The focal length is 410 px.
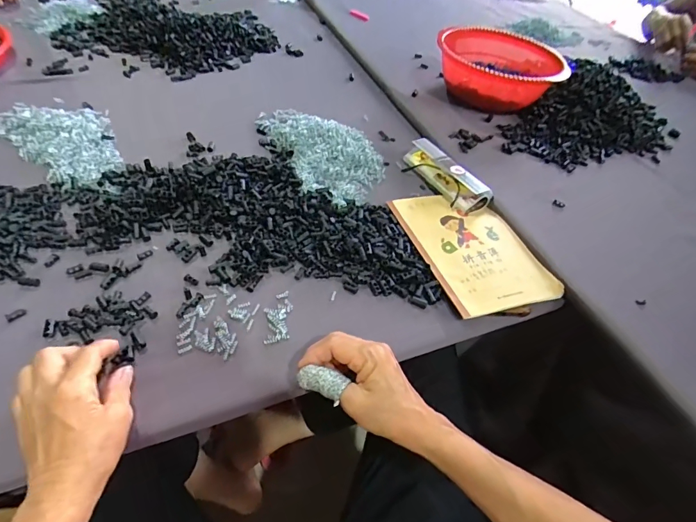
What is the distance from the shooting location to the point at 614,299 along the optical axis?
38.91 inches

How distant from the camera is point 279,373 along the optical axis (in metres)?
0.402

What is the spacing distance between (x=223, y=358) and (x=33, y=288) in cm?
22.4

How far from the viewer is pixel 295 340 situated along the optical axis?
42.6 cm

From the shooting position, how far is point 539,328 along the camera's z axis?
64.2 centimetres

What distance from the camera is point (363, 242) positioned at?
515mm

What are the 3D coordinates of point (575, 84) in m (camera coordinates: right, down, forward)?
(0.427, -0.330, 0.775)

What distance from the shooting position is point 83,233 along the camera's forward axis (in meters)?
0.494

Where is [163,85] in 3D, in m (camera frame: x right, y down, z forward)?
(-0.341, -0.323, 0.763)

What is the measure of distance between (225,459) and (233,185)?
1.564 feet

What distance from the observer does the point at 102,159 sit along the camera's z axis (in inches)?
23.15

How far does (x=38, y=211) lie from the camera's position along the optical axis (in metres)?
0.510

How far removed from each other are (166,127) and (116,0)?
2.007ft

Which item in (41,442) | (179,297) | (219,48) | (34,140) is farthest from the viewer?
(219,48)

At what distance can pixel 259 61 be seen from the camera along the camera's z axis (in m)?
0.889

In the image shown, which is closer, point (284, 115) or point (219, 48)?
point (284, 115)

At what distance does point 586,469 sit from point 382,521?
40.1 cm

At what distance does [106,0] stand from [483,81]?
935mm

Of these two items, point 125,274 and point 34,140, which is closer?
point 125,274

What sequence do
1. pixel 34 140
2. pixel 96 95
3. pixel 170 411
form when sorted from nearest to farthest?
pixel 170 411 → pixel 34 140 → pixel 96 95

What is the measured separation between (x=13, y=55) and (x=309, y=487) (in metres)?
1.039

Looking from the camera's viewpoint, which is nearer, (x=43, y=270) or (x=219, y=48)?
(x=43, y=270)

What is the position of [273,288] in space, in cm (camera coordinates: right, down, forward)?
(-8.5, 3.1, 46.9)
